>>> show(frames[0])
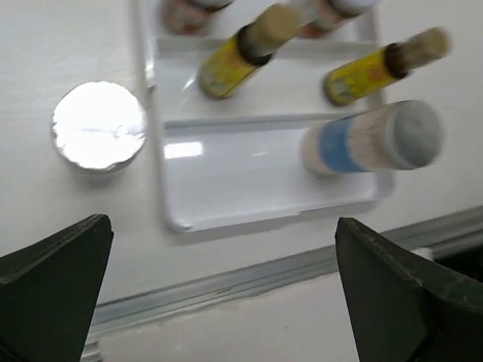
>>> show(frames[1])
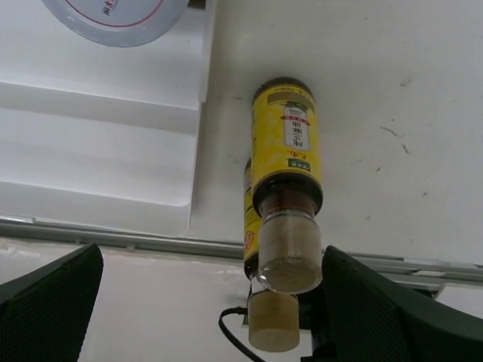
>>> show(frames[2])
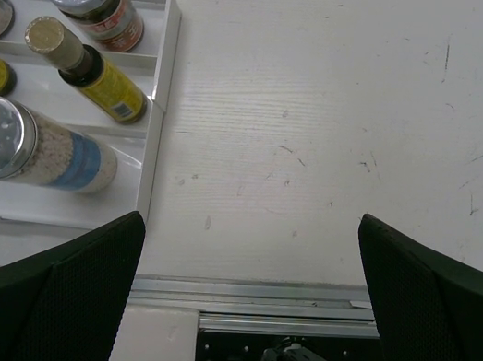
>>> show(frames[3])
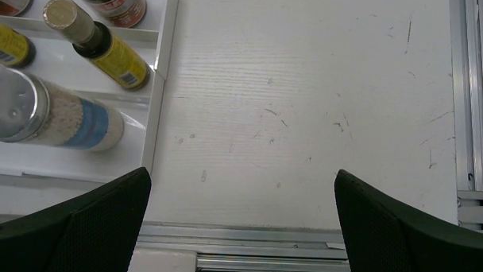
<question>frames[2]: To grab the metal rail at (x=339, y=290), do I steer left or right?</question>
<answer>Right</answer>
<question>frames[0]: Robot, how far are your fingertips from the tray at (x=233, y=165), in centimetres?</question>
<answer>28.8 centimeters</answer>
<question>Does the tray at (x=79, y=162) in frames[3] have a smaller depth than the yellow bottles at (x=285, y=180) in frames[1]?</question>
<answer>No</answer>
